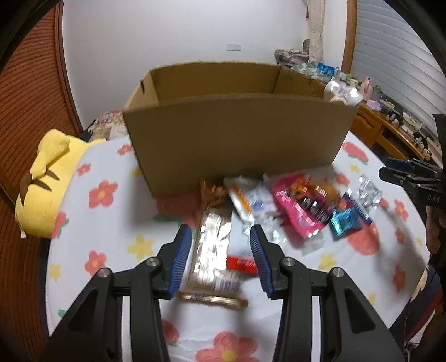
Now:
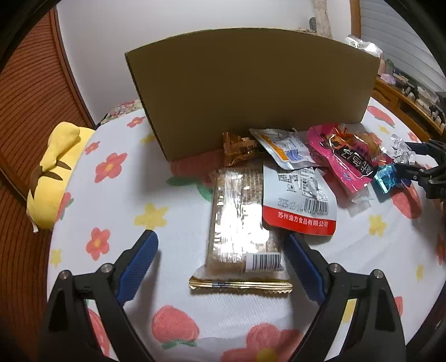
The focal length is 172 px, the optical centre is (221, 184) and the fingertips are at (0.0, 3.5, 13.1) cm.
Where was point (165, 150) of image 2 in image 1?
[152, 189]
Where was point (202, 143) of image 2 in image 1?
[183, 188]
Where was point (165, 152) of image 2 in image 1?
[152, 190]
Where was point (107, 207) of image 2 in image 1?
[102, 234]
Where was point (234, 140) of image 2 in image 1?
[209, 189]
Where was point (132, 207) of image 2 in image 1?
[124, 237]
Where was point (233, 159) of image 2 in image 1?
[207, 205]
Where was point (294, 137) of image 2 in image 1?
[262, 186]
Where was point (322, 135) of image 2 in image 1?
[286, 185]
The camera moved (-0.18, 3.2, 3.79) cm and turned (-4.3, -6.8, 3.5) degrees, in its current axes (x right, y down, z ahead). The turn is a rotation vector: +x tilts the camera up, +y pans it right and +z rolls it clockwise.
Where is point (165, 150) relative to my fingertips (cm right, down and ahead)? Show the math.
In image 1: (152, 189)
Lens distortion: too large to triangulate
Estimated depth: about 16.6 cm
Right of the camera: about -5.7 cm
Down from the camera: about -3.5 cm
From the fingertips = (right, down, depth) - fingertips = (-5.7, -3.5, 16.6) - (0.0, 3.5, 13.1) = (-5.7, -7.0, 3.5) cm
Between the fingers? no
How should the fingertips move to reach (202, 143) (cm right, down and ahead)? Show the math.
In image 1: (183, 188)
Lens distortion: small
With the camera's turn undone = (183, 188) rotated by (4.3, 6.8, -3.5) degrees = (204, 177)
Disparity in y = 177 - 143 = 34 px
Pixels from centre = 177 - 184 = -7 px
Depth = (focal length * move down - pixels from centre * move ahead) / disparity = (172 * 3.2 - (-7) * 3.79) / 34 = (550.4 - (-26.53)) / 34 = 576.93 / 34 = 17.0 cm
Right of the camera: about -1.9 cm
Down from the camera: about -4.2 cm
From the fingertips = (right, down, depth) - fingertips = (-1.9, -4.2, 17.0) - (0.0, 3.5, 13.1) = (-1.9, -7.7, 3.9) cm
Between the fingers? no
